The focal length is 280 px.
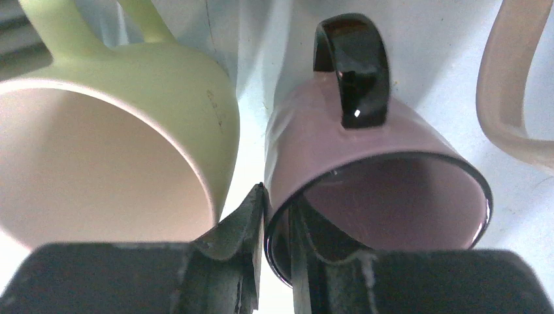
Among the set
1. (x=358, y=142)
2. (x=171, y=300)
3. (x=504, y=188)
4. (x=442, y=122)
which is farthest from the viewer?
(x=504, y=188)

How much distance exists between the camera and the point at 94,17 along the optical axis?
6.01 inches

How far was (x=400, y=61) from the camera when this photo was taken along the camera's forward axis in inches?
6.32

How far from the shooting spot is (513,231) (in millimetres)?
228

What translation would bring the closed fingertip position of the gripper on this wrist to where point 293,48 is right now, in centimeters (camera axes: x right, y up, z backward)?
(0.9, 7.8, -0.9)

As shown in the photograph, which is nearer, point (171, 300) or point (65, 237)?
point (171, 300)

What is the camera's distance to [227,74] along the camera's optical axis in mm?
166

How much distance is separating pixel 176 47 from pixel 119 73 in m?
0.056

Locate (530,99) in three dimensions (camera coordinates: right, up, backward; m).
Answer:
(0.153, 0.035, -0.169)

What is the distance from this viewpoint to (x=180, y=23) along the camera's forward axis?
0.503 ft

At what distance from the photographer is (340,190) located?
0.544 feet

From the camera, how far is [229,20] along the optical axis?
0.152m

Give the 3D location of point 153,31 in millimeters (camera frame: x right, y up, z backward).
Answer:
(-58, 57, -128)

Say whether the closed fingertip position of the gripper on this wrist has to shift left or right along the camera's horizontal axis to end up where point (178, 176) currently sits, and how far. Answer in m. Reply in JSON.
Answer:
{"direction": "left", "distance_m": 0.051}

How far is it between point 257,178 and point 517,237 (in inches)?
8.72

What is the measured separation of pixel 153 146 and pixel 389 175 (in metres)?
0.133

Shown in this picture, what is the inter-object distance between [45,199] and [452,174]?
16.4 cm

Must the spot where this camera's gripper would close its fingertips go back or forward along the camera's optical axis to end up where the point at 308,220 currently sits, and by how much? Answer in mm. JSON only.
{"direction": "back", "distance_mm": 55}

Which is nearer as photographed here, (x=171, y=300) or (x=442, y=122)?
(x=171, y=300)

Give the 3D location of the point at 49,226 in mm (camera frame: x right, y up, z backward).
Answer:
(-88, -27, -107)

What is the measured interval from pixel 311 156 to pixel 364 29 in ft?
0.142

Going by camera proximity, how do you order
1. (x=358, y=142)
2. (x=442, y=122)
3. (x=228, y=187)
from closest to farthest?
(x=358, y=142) < (x=228, y=187) < (x=442, y=122)

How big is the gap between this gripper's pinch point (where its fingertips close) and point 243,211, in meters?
0.047

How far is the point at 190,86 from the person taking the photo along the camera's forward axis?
0.351 feet

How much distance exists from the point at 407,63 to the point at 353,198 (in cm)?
8.4

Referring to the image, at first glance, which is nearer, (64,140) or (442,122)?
(64,140)

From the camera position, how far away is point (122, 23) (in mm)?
154
